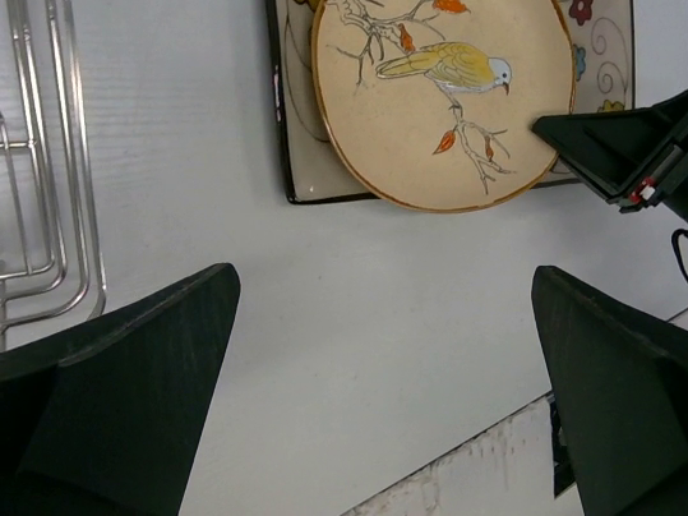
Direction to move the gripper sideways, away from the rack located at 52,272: right.
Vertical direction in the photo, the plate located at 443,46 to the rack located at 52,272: down.
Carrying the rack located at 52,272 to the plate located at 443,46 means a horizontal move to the right in the frame.
